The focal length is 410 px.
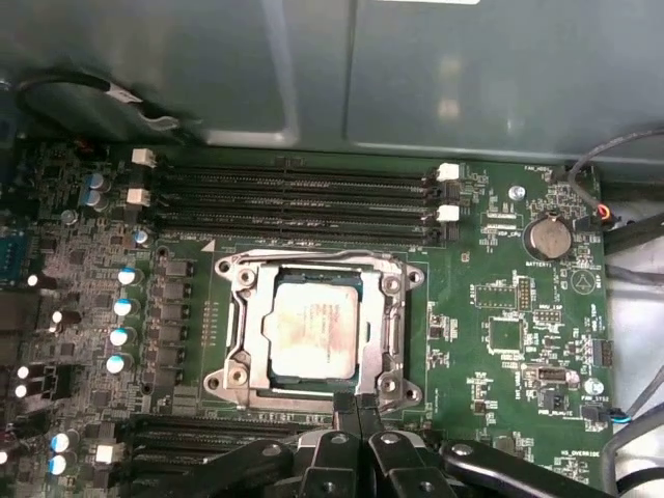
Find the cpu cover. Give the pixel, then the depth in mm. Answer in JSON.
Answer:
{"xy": [379, 325], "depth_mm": 193}

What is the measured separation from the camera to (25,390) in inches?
7.19

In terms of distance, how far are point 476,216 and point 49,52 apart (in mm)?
195

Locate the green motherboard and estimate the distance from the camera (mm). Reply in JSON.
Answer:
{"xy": [498, 343], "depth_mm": 199}

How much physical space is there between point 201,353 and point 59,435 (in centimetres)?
7.0

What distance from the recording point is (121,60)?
15.4 cm

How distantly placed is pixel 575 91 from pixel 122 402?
23.5 centimetres

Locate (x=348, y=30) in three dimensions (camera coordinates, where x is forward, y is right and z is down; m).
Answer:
(0.127, 0.006, -0.070)

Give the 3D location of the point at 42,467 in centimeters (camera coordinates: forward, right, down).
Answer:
(18.9, -13.3, 9.9)

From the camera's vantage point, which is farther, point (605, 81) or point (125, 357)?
point (125, 357)

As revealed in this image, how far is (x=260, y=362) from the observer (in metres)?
0.19

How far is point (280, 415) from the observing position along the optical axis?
192 millimetres

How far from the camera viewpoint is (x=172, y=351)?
0.626 feet

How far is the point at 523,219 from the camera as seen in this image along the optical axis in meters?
0.21

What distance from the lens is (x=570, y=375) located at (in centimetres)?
18.6

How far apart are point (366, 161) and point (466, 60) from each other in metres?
0.08

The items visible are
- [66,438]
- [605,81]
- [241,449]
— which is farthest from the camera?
[66,438]

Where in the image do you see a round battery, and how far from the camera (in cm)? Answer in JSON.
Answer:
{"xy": [549, 237], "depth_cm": 20.1}

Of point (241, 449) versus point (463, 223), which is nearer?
point (241, 449)

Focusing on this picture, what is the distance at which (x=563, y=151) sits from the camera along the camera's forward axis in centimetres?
20.3
